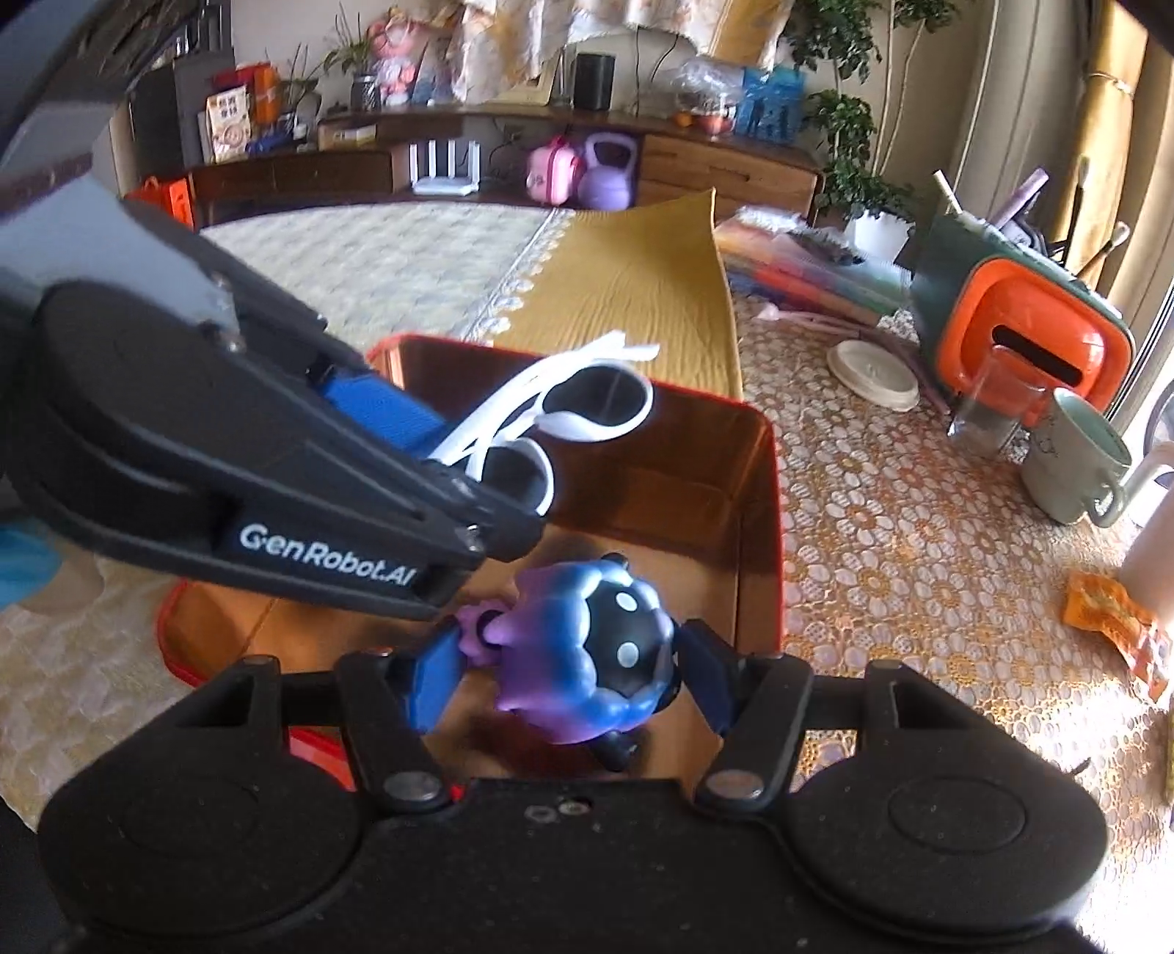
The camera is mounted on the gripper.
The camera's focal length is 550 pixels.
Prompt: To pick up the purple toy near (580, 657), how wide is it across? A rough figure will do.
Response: It's about 5 cm across.

